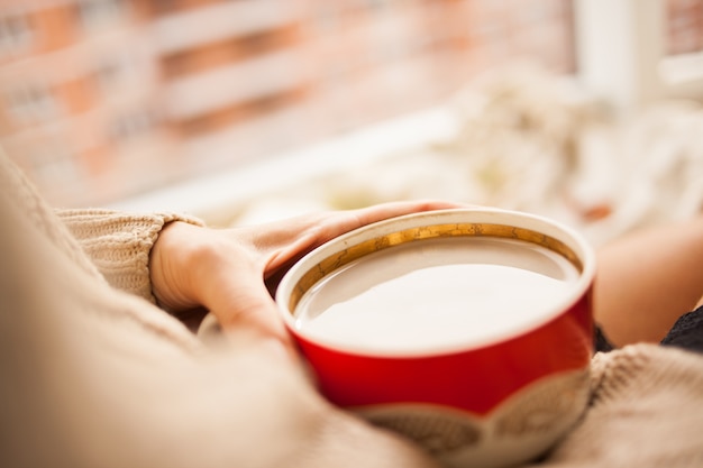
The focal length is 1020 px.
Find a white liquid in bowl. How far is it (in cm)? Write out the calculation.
Position in the image: (437, 293)
Opposite edges: (295, 313), (576, 273)
Size in pixels = sqrt((576 - 295)^2 + (313 - 273)^2) = 284 px
Real size: about 10.8 cm
Depth = focal length * real size / size in pixels = 1020 * 10.8 / 284 = 38.8 cm
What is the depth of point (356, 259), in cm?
42.4
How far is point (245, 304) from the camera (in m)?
0.40
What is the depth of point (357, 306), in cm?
39.3
